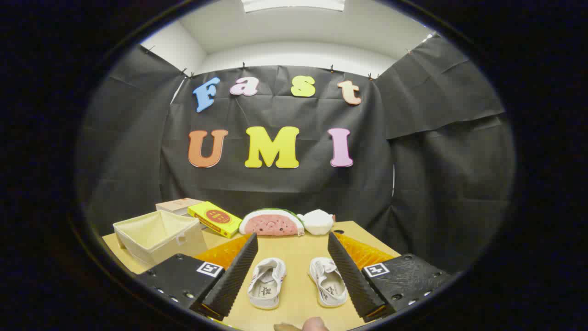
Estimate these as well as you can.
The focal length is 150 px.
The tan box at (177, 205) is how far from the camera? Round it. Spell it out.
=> fifty-five centimetres
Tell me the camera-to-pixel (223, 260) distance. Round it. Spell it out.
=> eight centimetres
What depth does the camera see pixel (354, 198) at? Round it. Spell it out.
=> ninety-seven centimetres
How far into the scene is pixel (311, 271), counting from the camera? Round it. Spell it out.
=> thirty centimetres
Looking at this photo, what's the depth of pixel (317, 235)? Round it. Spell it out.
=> sixty-four centimetres
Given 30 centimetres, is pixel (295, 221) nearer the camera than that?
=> no
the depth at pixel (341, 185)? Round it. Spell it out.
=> ninety-seven centimetres
